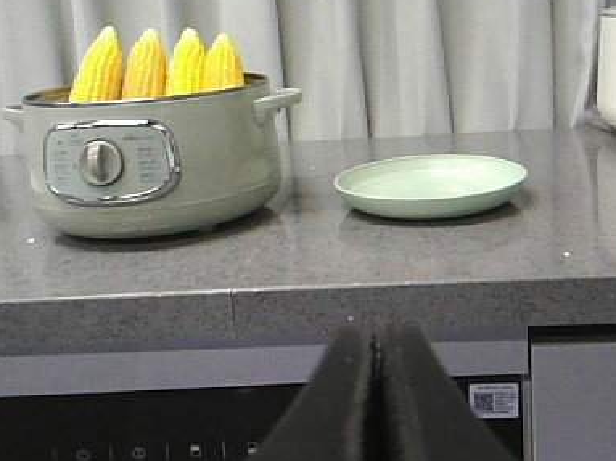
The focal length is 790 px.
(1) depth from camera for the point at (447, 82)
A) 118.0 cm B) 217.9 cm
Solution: A)
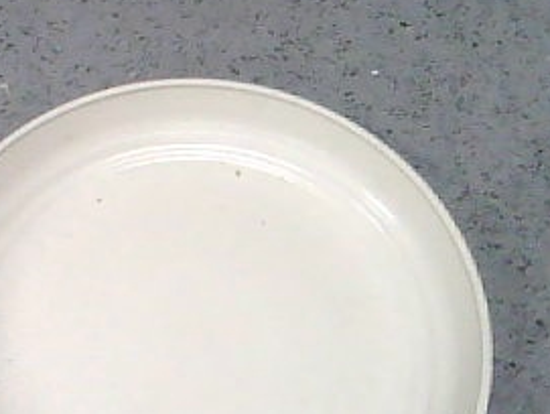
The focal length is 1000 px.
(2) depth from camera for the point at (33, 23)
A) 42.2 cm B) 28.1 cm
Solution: A)
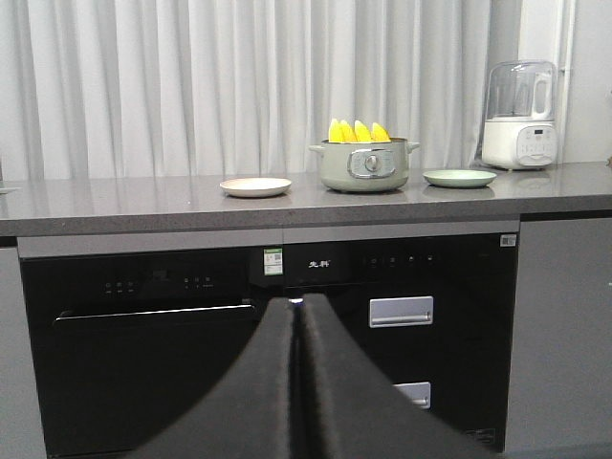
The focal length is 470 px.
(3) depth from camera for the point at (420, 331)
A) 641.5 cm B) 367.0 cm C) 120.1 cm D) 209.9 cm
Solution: C)
